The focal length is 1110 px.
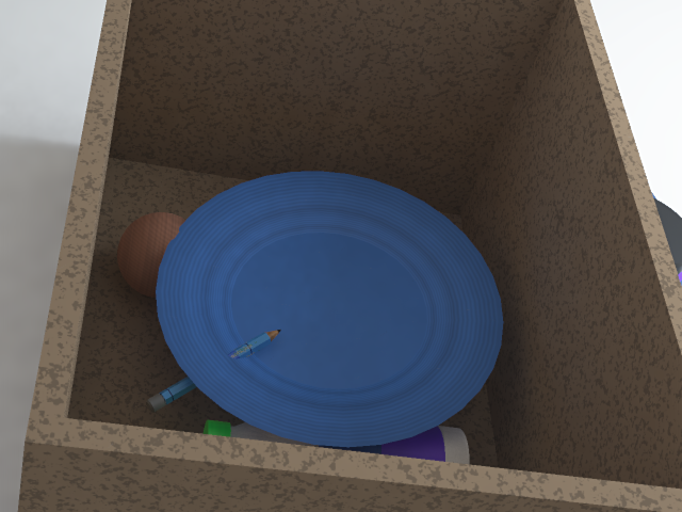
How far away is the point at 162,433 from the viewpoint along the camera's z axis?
422 millimetres

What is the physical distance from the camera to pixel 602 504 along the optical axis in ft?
1.486

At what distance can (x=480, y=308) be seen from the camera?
2.333 feet

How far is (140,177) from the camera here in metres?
0.817

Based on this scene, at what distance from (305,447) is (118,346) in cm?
30.6

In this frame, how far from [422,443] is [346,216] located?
0.176m

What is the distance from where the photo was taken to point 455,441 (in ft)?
2.165

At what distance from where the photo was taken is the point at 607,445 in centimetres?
58.2

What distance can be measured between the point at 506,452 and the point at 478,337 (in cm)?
8.0

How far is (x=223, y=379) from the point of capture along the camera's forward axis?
2.130 feet

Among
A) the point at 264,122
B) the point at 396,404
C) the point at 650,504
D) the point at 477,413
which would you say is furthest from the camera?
the point at 264,122

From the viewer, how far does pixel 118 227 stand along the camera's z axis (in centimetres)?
77.9

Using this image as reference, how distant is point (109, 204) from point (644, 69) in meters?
0.578

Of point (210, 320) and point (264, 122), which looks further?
point (264, 122)

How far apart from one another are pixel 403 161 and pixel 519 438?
0.240m

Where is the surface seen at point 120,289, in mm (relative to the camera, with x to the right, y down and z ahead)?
(-147, 22, 742)

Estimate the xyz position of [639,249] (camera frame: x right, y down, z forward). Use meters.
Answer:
(0.156, -0.004, 0.579)

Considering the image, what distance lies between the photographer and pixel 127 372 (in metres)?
0.699

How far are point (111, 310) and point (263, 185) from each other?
0.432ft

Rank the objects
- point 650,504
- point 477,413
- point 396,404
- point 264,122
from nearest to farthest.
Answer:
point 650,504
point 396,404
point 477,413
point 264,122

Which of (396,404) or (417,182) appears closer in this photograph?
(396,404)

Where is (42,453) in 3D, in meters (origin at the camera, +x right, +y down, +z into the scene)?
(-0.110, 0.073, 0.411)

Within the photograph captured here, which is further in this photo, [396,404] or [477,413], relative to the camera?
[477,413]
